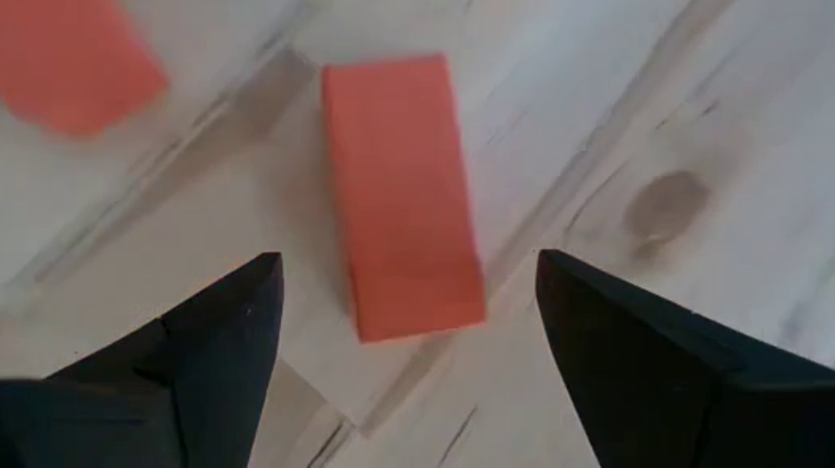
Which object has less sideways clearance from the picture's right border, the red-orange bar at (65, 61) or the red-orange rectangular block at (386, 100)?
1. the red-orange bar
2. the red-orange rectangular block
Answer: 2
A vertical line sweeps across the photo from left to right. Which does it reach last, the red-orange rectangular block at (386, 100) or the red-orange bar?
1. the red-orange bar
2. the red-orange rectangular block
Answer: 2
